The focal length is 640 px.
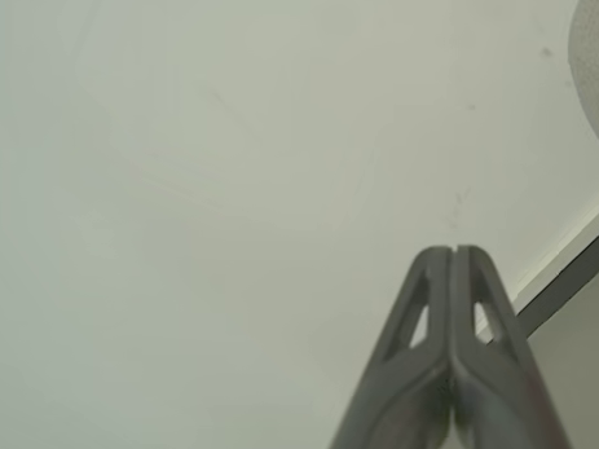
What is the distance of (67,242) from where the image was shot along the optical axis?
29.95 inches

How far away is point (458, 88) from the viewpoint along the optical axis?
23.85 inches

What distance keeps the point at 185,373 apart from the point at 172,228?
22.2 centimetres

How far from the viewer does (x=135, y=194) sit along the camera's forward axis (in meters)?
0.717

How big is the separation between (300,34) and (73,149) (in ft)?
0.850

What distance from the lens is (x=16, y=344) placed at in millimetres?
854

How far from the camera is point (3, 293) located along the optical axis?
0.809 meters

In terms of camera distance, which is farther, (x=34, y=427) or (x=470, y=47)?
(x=34, y=427)

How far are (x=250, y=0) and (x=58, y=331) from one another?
47.2 cm

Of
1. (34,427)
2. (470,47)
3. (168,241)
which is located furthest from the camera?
(34,427)

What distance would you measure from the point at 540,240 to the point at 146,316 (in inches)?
18.58

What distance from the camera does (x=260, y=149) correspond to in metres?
0.671

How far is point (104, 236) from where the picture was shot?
2.461ft

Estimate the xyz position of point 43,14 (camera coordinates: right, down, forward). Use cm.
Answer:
(-22.0, -18.7, 61.9)

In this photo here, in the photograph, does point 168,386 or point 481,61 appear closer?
point 481,61

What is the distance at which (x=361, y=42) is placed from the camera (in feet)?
1.943

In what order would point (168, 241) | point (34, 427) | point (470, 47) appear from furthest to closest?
point (34, 427)
point (168, 241)
point (470, 47)

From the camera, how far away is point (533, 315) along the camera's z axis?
2.473ft

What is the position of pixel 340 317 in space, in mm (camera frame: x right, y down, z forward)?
(52, 115, 789)

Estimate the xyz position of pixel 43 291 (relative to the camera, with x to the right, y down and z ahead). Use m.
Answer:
(-0.278, 0.075, 0.804)

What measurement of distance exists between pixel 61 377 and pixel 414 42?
608 mm

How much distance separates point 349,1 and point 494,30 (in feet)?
0.454
